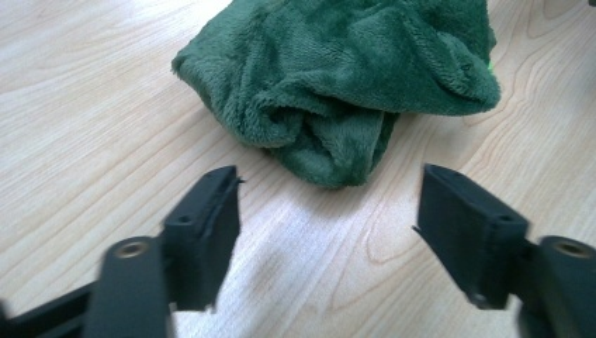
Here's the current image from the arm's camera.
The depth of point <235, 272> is 13.8 cm.
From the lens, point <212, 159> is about 16.5 cm away.
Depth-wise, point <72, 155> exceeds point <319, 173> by 3.1 cm.
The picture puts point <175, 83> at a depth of 19.2 cm.
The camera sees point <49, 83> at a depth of 19.2 cm.
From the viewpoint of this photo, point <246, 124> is 12.7 cm away.
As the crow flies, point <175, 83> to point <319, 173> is 11.8 cm.
